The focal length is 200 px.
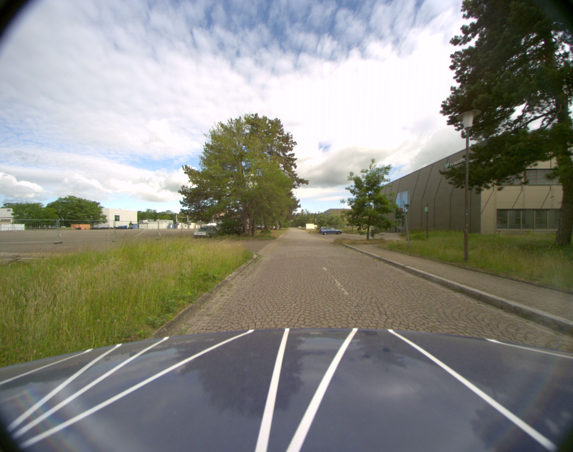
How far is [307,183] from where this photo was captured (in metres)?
34.8

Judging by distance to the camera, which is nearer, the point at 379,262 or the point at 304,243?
the point at 379,262

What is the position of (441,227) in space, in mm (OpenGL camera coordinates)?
(16795, 123, -22020)

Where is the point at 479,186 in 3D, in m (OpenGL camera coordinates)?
(10.22, 2.25, -10.73)

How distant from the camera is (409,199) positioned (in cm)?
3335

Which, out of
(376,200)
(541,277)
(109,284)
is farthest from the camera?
(376,200)

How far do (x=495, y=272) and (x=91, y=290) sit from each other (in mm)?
10136

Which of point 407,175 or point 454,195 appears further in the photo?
point 407,175

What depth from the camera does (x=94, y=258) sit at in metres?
5.74

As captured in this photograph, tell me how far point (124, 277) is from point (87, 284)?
545 mm

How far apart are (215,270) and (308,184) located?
3060 cm

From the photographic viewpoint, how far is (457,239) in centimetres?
1742

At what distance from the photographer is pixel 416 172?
103 ft

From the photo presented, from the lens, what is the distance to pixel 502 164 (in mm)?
8782

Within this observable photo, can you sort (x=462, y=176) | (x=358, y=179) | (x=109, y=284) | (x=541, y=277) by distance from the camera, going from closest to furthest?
1. (x=109, y=284)
2. (x=541, y=277)
3. (x=462, y=176)
4. (x=358, y=179)

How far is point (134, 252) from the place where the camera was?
6.59m

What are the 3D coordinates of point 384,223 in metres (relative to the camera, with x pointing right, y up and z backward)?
(8.64, 0.44, -17.90)

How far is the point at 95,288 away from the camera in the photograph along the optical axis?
3606 mm

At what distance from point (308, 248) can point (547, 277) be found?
1083 cm

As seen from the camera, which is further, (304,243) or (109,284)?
(304,243)

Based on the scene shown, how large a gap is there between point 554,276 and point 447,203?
77.7 ft

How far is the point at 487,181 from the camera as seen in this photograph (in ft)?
32.6

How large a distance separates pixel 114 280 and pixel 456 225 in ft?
100.0
